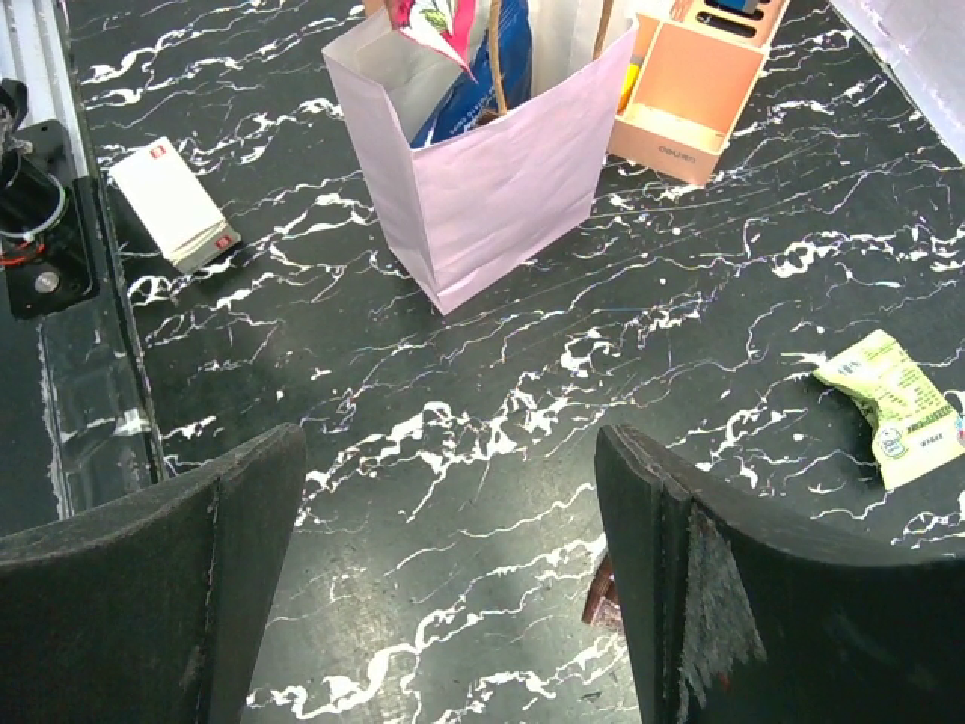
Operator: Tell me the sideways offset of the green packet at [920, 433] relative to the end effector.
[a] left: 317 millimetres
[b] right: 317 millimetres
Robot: [b] right: 317 millimetres
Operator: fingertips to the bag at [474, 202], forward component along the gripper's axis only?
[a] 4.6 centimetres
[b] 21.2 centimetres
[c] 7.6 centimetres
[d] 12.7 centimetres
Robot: [b] 21.2 centimetres
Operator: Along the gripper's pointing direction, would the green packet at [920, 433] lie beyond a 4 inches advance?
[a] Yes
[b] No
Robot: [a] Yes
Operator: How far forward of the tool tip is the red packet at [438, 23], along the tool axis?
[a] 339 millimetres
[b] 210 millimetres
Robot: [b] 210 millimetres
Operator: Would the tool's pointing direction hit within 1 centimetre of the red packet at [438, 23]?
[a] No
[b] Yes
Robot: [a] No
